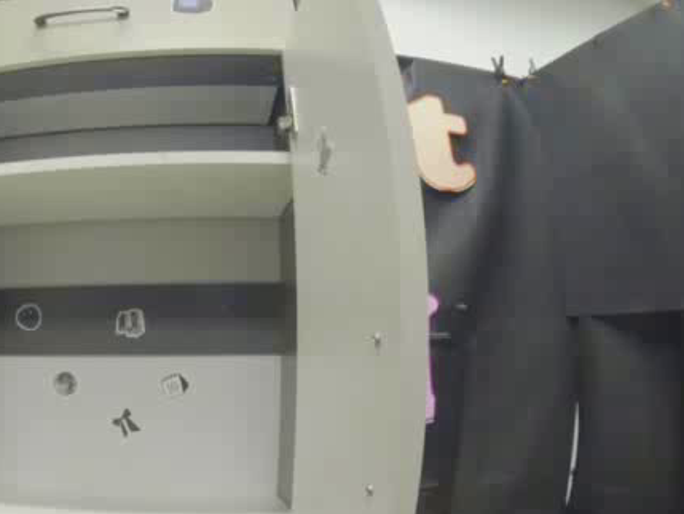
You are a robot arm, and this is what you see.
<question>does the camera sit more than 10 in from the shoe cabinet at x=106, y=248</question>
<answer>yep</answer>
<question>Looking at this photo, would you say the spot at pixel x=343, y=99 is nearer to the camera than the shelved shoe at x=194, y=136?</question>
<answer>I can't tell, because I don't see any shelved shoe.</answer>
